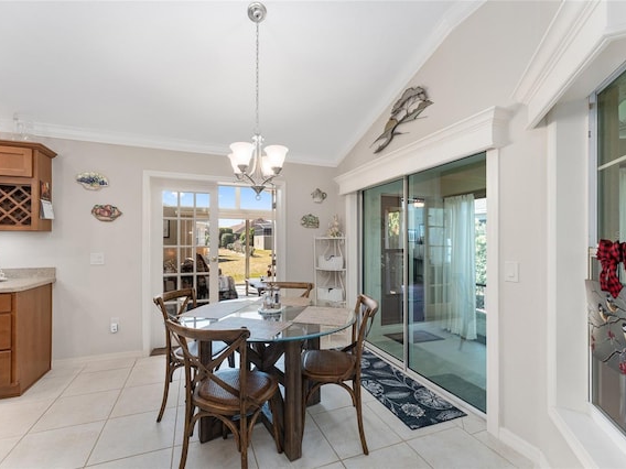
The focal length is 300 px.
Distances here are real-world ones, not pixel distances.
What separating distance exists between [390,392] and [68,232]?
352cm

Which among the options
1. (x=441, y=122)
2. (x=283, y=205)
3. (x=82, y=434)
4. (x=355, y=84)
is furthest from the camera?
(x=283, y=205)

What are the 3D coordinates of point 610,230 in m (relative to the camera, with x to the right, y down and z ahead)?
(1.41, -0.02, 1.49)

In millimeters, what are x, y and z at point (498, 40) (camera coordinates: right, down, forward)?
(1234, -1298, 2052)

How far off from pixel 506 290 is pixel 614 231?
70 centimetres

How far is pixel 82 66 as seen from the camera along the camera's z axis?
7.98 ft

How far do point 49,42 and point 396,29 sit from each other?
106 inches

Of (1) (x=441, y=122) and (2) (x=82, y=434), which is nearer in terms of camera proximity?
(2) (x=82, y=434)

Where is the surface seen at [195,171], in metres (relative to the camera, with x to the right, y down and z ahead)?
(-1.41, -0.76, 3.55)

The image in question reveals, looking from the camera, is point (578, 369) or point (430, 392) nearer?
point (578, 369)

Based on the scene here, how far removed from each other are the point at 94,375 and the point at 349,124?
3.77 m

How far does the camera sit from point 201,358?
1.90 m

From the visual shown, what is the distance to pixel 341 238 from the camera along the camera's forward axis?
3860 mm

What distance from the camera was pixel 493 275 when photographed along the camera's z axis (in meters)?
2.09

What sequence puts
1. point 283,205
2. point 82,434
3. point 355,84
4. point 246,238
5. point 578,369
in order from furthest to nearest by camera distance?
point 246,238 > point 283,205 > point 355,84 > point 82,434 > point 578,369

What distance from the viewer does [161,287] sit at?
3590 millimetres

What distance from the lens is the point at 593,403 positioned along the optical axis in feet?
5.27

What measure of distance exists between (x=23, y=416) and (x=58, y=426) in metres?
0.38

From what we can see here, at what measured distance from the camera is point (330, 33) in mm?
2409

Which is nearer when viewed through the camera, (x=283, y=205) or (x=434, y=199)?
(x=434, y=199)

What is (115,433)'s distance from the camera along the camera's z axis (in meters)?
1.98

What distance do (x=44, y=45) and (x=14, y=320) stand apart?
221 cm

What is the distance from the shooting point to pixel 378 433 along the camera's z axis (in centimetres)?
205
